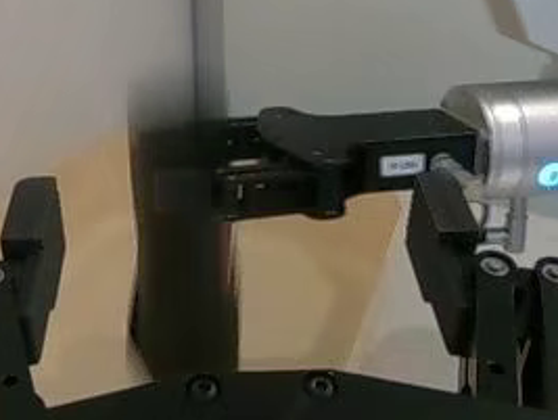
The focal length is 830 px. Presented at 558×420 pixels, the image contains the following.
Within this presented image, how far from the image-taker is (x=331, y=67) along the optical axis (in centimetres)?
83.3

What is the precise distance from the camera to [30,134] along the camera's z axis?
63.0cm

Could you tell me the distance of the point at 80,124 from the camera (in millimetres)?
696

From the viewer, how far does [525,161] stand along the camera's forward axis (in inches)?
13.32

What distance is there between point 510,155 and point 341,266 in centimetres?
29.2

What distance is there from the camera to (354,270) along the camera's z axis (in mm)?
610

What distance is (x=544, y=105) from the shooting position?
1.113 feet

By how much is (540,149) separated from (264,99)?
0.564m

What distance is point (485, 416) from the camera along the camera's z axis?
0.371ft

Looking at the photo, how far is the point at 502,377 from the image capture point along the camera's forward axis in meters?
0.138

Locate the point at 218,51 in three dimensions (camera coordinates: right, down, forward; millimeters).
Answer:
(-65, -170, 869)

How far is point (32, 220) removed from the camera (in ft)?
0.530

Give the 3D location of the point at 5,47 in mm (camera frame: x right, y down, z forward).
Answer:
(-198, -118, 579)

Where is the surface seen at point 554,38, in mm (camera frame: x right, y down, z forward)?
(114, -72, 344)
